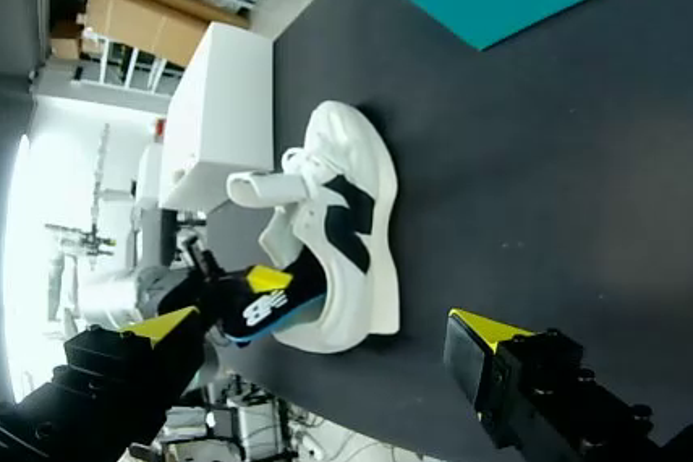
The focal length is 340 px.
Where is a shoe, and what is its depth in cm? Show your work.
Position in the image: (335, 213)
Edges: (301, 147), (362, 339)
Span in pixels = sqrt((362 - 301)^2 + (339 - 147)^2) = 201 px
Physical span: about 21.1 cm
Depth = focal length * physical span / span in pixels = 340 * 21.1 / 201 = 35.7 cm
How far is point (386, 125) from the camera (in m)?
0.396
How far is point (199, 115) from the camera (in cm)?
54.4
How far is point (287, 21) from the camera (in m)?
2.471
